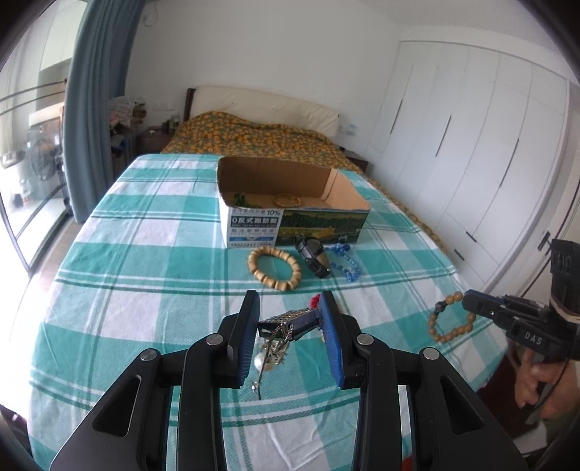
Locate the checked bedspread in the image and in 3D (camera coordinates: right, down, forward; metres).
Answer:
(152, 254), at (-0.213, 0.022, 0.308)

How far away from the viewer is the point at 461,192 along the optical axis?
156.6 centimetres

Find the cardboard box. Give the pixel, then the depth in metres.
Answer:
(290, 221), 0.366 metres

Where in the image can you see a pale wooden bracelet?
(274, 267)

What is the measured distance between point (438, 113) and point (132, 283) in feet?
8.653

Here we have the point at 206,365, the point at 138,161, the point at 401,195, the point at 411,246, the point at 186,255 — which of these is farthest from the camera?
the point at 401,195

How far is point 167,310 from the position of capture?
0.800 feet

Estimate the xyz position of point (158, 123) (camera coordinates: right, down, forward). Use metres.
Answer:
(-1.426, -1.289, 1.920)

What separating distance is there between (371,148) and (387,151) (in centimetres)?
32.8

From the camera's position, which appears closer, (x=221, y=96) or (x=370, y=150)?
(x=221, y=96)

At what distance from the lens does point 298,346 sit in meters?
0.252

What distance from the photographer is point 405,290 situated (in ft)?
1.245

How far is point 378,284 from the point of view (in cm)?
37.7

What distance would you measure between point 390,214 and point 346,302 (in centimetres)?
42.5

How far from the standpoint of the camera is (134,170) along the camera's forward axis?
514mm

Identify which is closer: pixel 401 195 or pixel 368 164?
pixel 401 195

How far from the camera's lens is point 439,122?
166.6 cm

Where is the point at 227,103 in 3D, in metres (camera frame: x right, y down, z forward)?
(-0.606, -1.376, 1.898)

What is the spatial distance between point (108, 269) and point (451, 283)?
2.267 feet

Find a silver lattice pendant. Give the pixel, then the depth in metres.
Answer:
(286, 321), 0.114 metres

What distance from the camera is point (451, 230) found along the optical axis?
169.4cm
